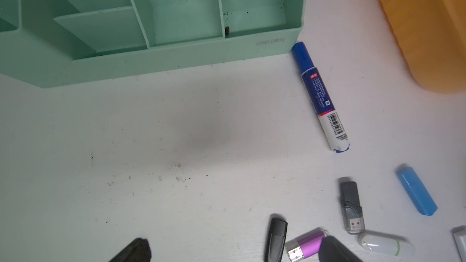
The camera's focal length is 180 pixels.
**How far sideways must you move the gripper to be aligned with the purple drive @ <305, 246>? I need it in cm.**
right 7.8 cm

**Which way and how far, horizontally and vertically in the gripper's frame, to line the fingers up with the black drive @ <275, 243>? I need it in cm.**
right 4.4 cm; down 9.6 cm

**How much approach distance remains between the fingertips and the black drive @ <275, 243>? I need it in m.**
0.070 m

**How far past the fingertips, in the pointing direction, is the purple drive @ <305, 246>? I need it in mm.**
70 mm

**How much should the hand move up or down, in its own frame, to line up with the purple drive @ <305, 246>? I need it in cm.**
down 10.1 cm

